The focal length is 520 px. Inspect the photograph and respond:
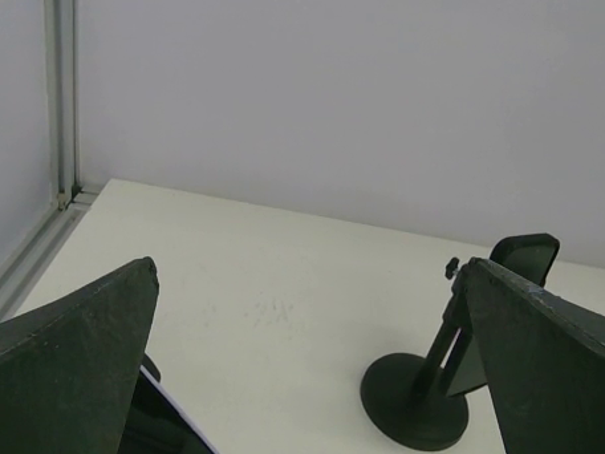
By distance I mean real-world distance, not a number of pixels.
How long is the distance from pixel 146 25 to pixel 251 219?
0.29 meters

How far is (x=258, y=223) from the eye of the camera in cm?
75.6

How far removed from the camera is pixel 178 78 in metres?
0.70

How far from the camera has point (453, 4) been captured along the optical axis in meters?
0.64

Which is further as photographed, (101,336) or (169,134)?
(169,134)

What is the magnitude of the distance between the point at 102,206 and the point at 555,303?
2.283ft

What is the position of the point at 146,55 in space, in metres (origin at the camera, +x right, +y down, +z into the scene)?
(-0.206, -0.227, 0.684)

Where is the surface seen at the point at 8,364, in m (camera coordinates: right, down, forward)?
(-0.045, 0.021, 0.081)

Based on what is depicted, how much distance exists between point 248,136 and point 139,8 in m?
0.22

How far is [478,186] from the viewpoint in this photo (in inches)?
30.73

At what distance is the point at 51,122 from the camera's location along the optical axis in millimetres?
705

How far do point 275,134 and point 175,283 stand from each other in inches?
10.20

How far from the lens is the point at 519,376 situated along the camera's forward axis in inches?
4.35

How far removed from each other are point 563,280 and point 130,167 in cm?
67.9

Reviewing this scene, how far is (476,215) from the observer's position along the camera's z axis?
80.9cm

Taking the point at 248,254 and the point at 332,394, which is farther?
the point at 248,254

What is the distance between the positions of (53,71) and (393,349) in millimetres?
550

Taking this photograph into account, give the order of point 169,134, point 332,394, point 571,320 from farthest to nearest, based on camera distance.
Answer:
1. point 169,134
2. point 332,394
3. point 571,320

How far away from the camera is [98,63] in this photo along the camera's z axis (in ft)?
2.27

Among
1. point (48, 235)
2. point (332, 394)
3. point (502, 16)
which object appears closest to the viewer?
point (332, 394)

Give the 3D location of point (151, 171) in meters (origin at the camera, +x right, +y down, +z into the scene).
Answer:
(-0.224, -0.082, 0.778)

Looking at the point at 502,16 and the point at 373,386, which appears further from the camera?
the point at 502,16

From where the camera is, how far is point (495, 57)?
675mm
